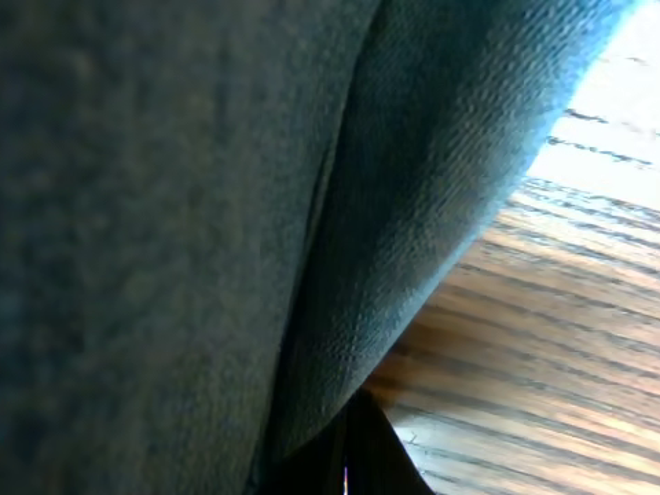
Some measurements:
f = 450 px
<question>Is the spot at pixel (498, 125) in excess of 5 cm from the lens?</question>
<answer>yes</answer>
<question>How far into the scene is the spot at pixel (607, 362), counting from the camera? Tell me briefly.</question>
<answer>Around 8.3 cm.</answer>
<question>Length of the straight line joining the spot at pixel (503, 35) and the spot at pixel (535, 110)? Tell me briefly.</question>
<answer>Close to 1.3 cm.</answer>
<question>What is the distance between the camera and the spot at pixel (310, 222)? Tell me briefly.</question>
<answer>Approximately 7.8 cm.</answer>
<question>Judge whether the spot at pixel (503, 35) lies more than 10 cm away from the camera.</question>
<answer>no</answer>
